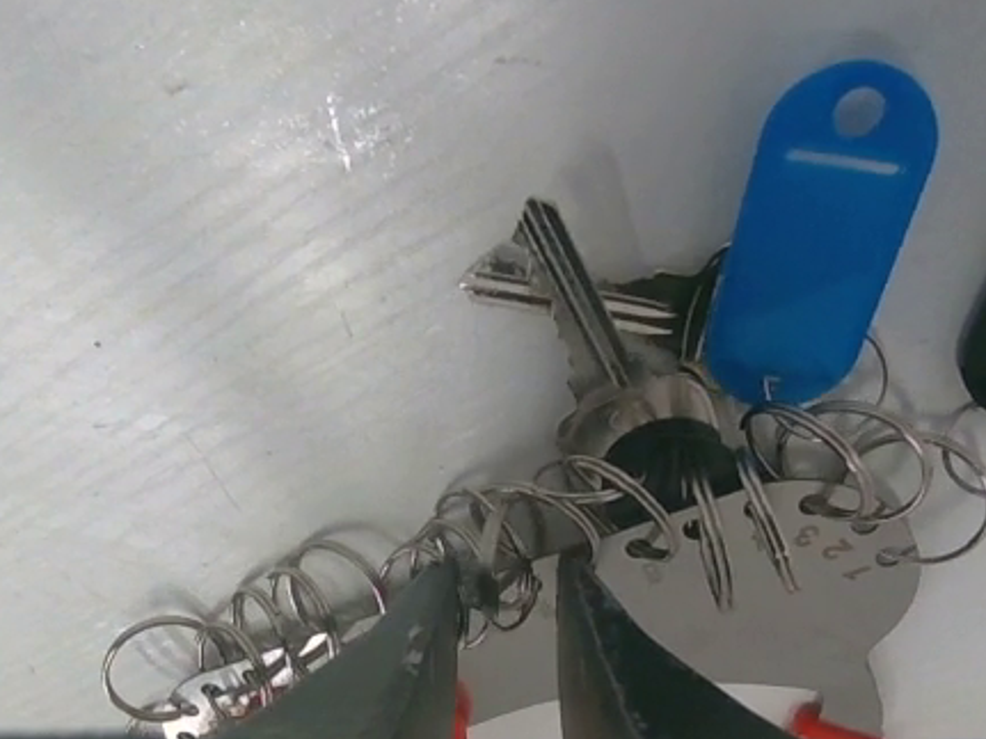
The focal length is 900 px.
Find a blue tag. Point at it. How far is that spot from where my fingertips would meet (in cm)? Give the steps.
Where the fingertips would meet: pixel (504, 584), depth: about 14.9 cm
Blue tag: pixel (847, 145), depth: about 11.0 cm
Ahead = object depth - fingertip depth = 11.0 - 14.9 = -3.9 cm
Right of the fingertips: about 4.3 cm
Down from the fingertips: about -5.9 cm
Distance = sqrt(ahead^2 + right^2 + down^2) = sqrt((-3.9)^2 + 4.3^2 + (-5.9)^2) = 8.3 cm
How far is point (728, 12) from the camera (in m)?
0.117
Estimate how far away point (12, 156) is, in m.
0.131
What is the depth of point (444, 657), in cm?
11.2
